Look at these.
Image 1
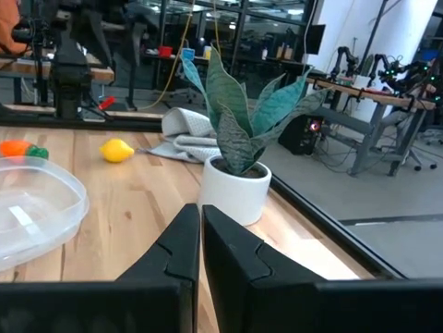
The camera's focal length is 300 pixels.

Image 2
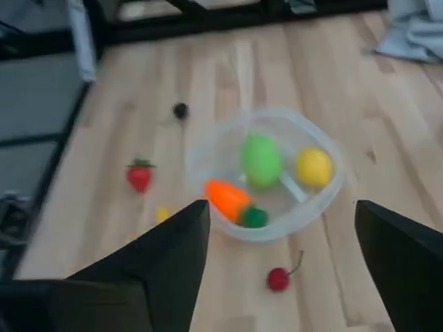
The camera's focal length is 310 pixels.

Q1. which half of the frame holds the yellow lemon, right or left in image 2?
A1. Right.

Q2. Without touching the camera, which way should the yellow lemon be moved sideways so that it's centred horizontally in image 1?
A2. Right.

